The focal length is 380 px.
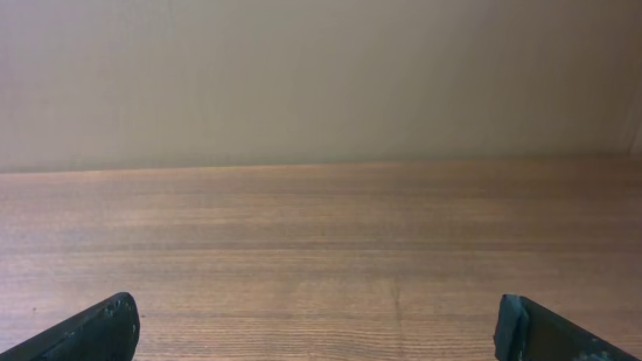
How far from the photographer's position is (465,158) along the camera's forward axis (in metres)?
0.64

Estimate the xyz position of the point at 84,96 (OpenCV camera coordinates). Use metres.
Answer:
(-0.379, -0.135, 0.602)

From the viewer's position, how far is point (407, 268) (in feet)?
1.27

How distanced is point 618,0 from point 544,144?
0.749 ft

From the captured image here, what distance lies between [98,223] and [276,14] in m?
0.38

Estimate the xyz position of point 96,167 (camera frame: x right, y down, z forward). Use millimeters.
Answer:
(-391, -22, 656)

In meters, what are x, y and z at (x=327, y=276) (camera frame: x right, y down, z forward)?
(0.007, 0.096, 0.382)

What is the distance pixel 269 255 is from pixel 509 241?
26.8 centimetres

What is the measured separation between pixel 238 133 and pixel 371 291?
375mm

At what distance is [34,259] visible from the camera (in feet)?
1.40

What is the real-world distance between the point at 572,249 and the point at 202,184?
19.27 inches

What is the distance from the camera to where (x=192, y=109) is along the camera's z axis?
2.005 feet

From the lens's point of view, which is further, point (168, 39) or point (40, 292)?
point (168, 39)

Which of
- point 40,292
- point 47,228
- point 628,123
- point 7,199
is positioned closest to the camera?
point 40,292

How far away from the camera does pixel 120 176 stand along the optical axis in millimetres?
618

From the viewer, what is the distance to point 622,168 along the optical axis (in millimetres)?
571

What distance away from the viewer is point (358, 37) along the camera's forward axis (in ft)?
1.85

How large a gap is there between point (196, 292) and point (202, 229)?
114 millimetres

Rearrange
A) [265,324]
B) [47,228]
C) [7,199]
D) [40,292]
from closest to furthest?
[265,324], [40,292], [47,228], [7,199]

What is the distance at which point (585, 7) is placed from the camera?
54.2 centimetres

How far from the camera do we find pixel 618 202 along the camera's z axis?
481 mm

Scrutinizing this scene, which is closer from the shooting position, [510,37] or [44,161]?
[510,37]

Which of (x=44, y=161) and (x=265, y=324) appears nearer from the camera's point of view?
(x=265, y=324)
